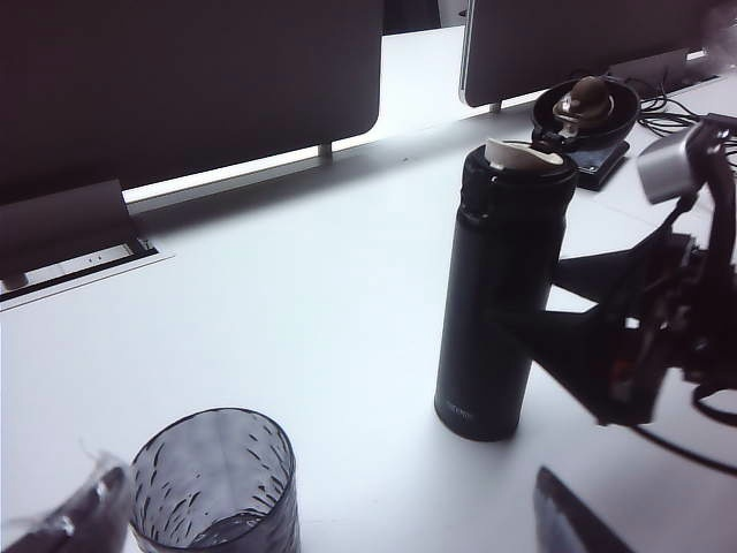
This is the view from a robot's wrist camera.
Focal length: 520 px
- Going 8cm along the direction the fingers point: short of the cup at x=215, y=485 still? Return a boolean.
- True
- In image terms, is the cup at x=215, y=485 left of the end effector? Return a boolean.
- True
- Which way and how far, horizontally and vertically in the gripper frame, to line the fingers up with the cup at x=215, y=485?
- 8.6cm left; 17.2cm down
